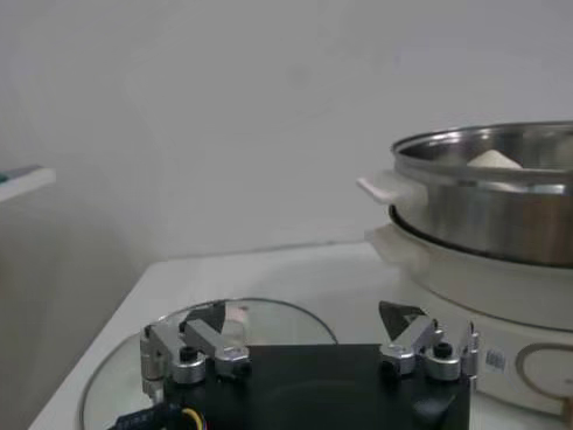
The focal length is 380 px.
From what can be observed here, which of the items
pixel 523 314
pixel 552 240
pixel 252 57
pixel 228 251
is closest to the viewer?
pixel 552 240

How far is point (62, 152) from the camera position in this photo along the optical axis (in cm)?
68.9

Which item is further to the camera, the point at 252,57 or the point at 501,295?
the point at 252,57

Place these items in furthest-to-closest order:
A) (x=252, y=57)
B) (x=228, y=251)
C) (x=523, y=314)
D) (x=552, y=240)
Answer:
1. (x=228, y=251)
2. (x=252, y=57)
3. (x=523, y=314)
4. (x=552, y=240)

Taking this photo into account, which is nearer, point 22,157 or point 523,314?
point 523,314

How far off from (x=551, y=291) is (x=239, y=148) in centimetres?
52.5

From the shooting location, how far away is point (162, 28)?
63.1cm

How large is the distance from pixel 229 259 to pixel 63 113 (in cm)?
39.0

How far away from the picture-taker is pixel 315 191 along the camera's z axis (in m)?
0.718

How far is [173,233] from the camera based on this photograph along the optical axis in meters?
0.737

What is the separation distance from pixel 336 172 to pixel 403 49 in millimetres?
234

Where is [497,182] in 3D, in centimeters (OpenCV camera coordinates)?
(15.7, -2.4, 28.5)

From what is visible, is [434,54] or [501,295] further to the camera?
[434,54]

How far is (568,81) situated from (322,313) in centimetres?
59.1

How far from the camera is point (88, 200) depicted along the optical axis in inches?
28.15

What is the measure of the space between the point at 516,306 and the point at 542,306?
18 mm

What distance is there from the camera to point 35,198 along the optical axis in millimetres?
711

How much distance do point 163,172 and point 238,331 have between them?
1.285 feet

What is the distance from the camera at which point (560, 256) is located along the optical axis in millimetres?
276

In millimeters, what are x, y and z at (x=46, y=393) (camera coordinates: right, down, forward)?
(-536, 396, 837)

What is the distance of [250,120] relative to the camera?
67.8 centimetres

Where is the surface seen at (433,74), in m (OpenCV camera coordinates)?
(0.252, -0.241, 0.659)

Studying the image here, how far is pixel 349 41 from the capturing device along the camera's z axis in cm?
64.1
